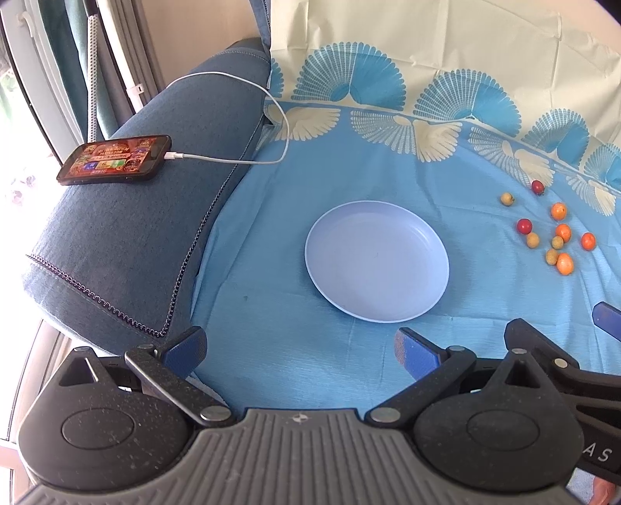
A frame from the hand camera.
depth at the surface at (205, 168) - 36.2 cm
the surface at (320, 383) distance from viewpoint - 29.2 cm
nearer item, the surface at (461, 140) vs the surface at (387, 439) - the surface at (387, 439)
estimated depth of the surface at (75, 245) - 21.9 cm
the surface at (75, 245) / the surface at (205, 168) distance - 20.2 cm
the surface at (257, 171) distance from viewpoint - 47.5 cm
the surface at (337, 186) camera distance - 46.1 cm
